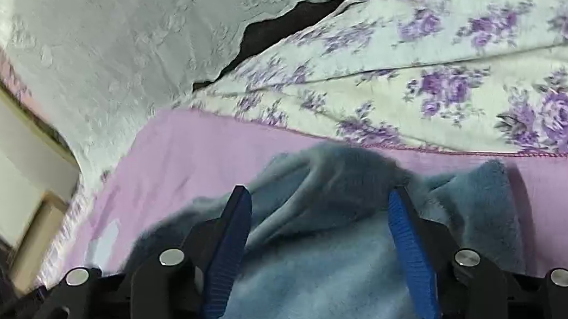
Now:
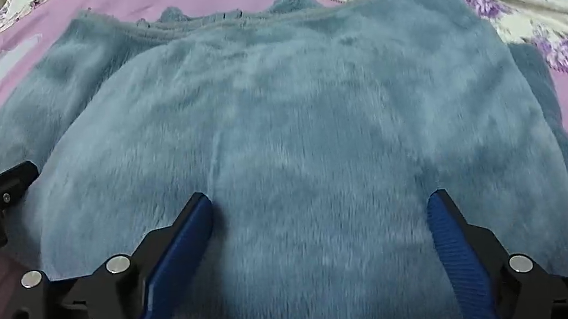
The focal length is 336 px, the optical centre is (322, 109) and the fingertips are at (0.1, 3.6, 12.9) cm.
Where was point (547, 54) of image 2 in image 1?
[532, 123]
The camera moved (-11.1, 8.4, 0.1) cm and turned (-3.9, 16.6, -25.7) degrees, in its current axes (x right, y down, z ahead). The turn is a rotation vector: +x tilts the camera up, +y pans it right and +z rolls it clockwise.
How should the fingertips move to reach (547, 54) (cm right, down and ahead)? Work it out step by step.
Match in image 1: (532, 123)
Lens distortion: too large to triangulate
Depth ≈ 21.5 cm
Right of the camera ≈ 17.5 cm
Down from the camera ≈ -4.3 cm
From the fingertips = (right, down, depth) − fingertips = (17.5, -4.3, 21.5) − (0.1, 3.6, 12.9) = (17.4, -7.9, 8.6) cm
Is that point where the fingertips would close? no
